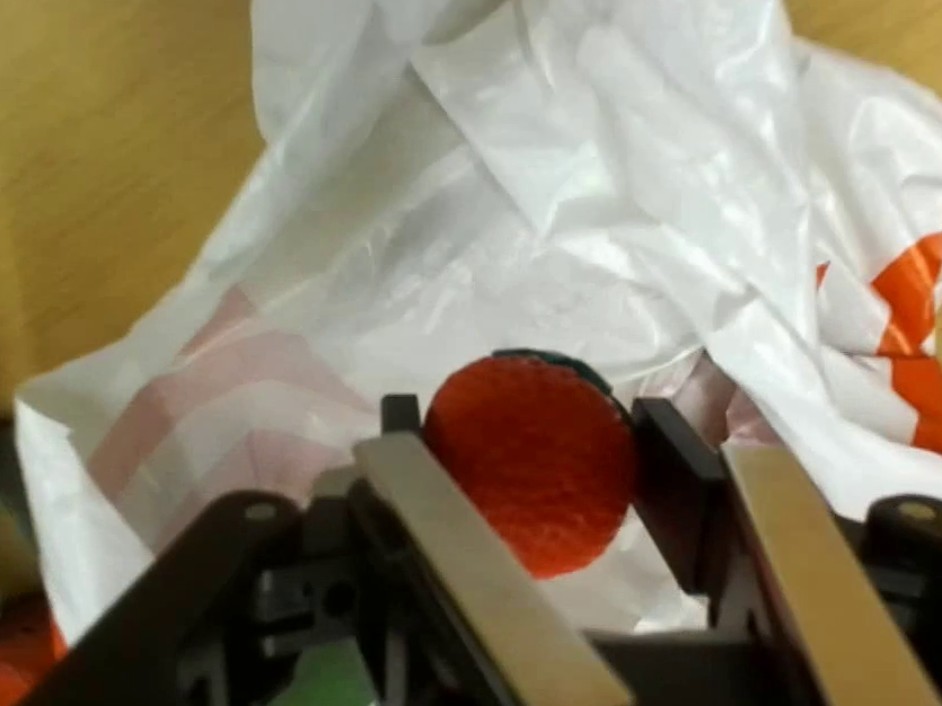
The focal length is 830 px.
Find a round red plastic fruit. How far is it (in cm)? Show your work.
Position in the image: (539, 470)
Endpoints: (471, 363), (614, 537)
Apparent span = √((614 − 471)² + (537 − 363)²) = 225 px
True span ≈ 4.2 cm
Distance = focal length × true span / apparent span = 830 × 4.2 / 225 = 15.5 cm
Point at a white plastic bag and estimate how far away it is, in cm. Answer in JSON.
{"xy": [487, 250], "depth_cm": 28.4}
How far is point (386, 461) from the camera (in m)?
0.127
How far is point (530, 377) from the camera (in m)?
0.156
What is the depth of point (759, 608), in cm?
10.5
